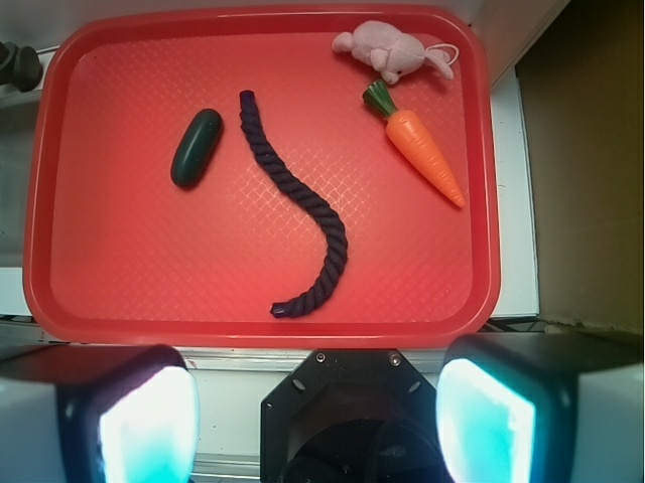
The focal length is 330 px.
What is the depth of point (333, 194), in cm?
29.4
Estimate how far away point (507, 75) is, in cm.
30.1
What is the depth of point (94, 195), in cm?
30.1
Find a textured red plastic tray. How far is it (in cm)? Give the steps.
Pixel: (112, 273)
Edges: (31, 179), (494, 175)
Apparent size = √((494 − 31)² + (179 − 175)²) = 463 px
Physical size ≈ 41.9 cm
Depth = focal length × physical size ÷ apparent size = 330 × 41.9 ÷ 463 = 29.9 cm
